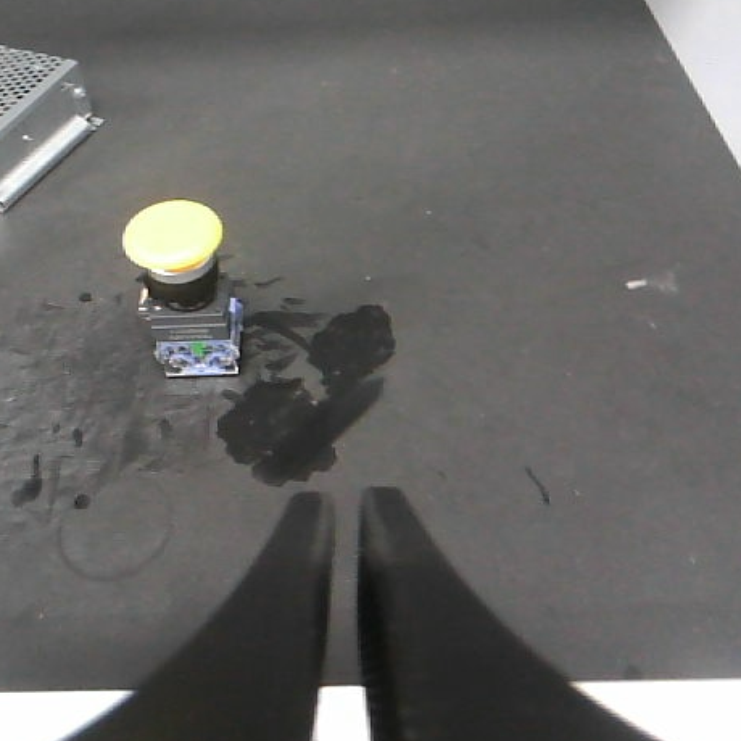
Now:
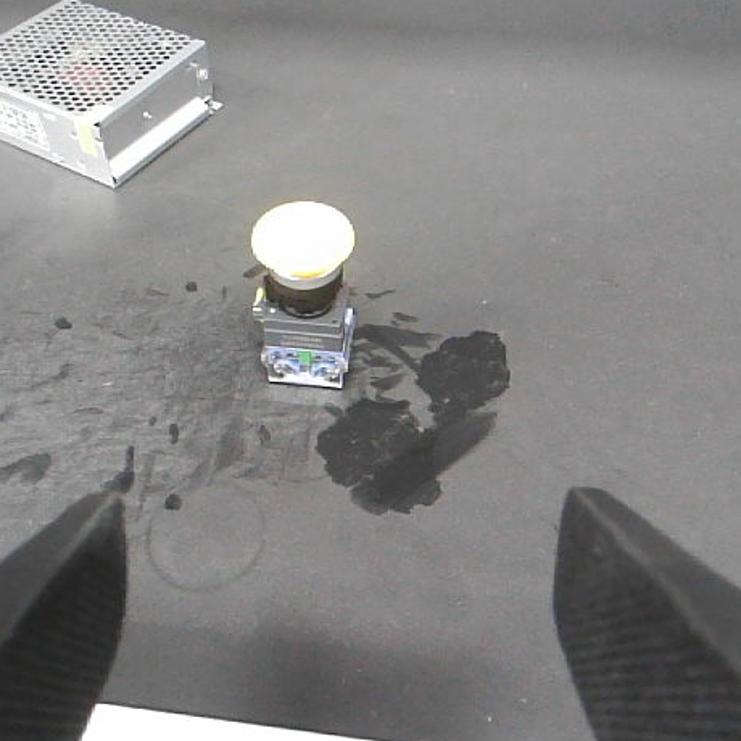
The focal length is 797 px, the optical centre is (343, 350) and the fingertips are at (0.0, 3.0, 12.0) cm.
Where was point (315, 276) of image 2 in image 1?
[189, 269]
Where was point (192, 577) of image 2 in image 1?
[105, 567]
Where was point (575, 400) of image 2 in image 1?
[456, 357]
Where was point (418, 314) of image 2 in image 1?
[305, 297]
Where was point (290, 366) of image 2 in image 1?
[185, 359]
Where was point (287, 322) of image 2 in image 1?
[172, 318]
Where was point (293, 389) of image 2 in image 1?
[191, 380]
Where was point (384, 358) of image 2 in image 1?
[276, 341]
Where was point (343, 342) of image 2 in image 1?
[231, 329]
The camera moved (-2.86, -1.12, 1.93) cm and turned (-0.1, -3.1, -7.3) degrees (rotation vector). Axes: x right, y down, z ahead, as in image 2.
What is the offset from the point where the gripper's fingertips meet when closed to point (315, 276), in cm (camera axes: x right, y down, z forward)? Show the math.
Same point in image 1: (189, 269)
Lens distortion: small
With the camera's turn undone = (189, 269) rotated by (0.1, 3.1, 7.3) degrees = (245, 252)
Parallax in x = 245 - 315 = -70 px
Pixels from centre = 245 - 343 = -98 px
Depth = (focal length * move right - pixels from centre * move ahead) / parallax = (797 * (-2.86) - (-98) * 1.93) / (-70) = (-2279.42 - (-189.14)) / (-70) = -2090.28 / (-70) = 29.9 cm
Right of the camera = (x - centre x) * depth / focal length = (315 - 343) * 29.9 / 797 = -1.1 cm
Down from the camera = (y - centre y) * depth / focal length = (276 - 350) * 29.9 / 797 = -2.8 cm
From the fingertips = (right, down, depth) - fingertips = (-1.1, -2.8, 29.9) - (0.0, 3.0, 12.0) = (-1.1, -5.8, 17.9) cm
Between the fingers? no
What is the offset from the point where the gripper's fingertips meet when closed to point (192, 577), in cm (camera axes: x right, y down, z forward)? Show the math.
Same point in image 1: (105, 567)
Lens distortion: small
With the camera's turn undone = (105, 567) rotated by (0.1, 3.1, 7.3) degrees = (126, 533)
Parallax in x = 126 - 192 = -66 px
Pixels from centre = 126 - 343 = -217 px
Depth = (focal length * move right - pixels from centre * move ahead) / parallax = (797 * (-2.86) - (-217) * 1.93) / (-66) = (-2279.42 - (-418.81)) / (-66) = -1860.61 / (-66) = 28.2 cm
Right of the camera = (x - centre x) * depth / focal length = (192 - 343) * 28.2 / 797 = -5.3 cm
Down from the camera = (y - centre y) * depth / focal length = (577 - 350) * 28.2 / 797 = 8.0 cm
From the fingertips = (right, down, depth) - fingertips = (-5.3, 8.0, 28.2) - (0.0, 3.0, 12.0) = (-5.3, 5.0, 16.2) cm
Between the fingers? no
